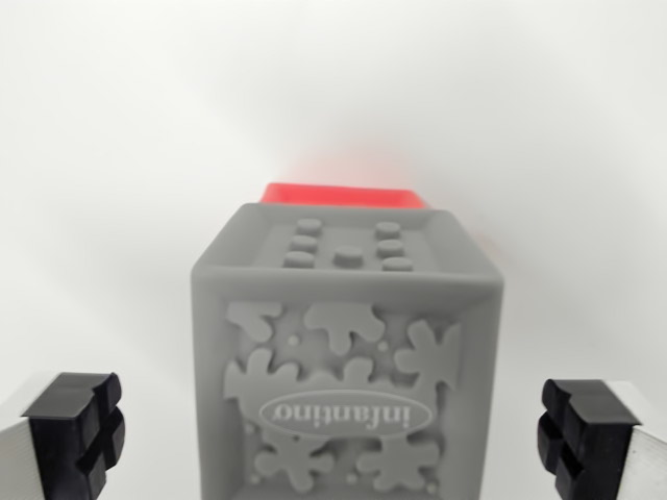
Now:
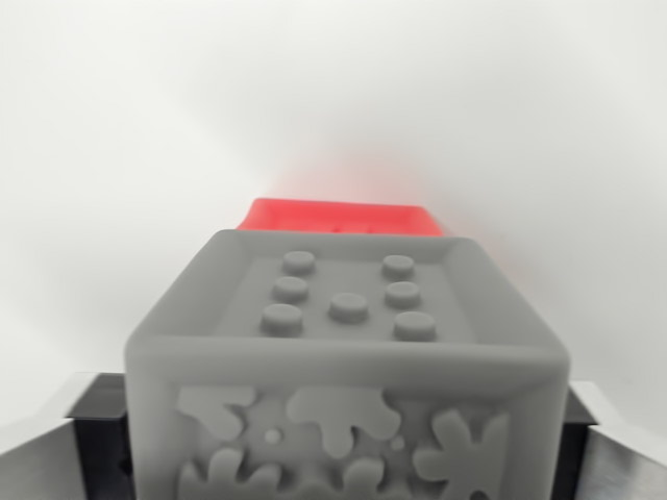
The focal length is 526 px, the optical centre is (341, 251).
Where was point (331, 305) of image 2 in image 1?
[336, 254]
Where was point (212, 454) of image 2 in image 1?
[250, 353]
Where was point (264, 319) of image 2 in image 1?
[286, 261]
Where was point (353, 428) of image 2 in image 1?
[351, 333]
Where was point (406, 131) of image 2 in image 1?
[397, 125]
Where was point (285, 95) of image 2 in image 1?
[294, 94]
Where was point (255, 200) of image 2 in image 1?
[268, 184]
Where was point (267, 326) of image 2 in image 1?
[288, 265]
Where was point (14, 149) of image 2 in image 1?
[62, 140]
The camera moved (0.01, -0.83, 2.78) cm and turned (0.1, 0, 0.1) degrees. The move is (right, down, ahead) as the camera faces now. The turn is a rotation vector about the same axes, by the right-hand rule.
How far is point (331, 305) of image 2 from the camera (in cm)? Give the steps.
Match in image 1: (336, 254)
Lens distortion: small
With the camera's turn undone = (336, 254) rotated by (-0.1, 0, -0.1) degrees = (336, 255)
Shift in y = 255 - 305 = -50 px
Pixels from centre = 255 - 251 = 4 px
Depth = (focal length · move down - pixels from centre · move ahead) / shift = (526 · (-0.83) - 4 · 2.78) / (-50) = (-436.58 - 11.12) / (-50) = -447.7 / (-50) = 9.0 cm
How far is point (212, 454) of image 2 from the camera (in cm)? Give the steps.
Match in image 1: (250, 353)
Lens distortion: small
With the camera's turn undone = (250, 353) rotated by (-0.1, 0, -0.1) degrees = (250, 354)
Shift in y = 354 - 454 = -100 px
Pixels from centre = 354 - 251 = 103 px
Depth = (focal length · move down - pixels from centre · move ahead) / shift = (526 · (-0.83) - 103 · 2.78) / (-100) = (-436.58 - 286.34) / (-100) = -722.92 / (-100) = 7.2 cm
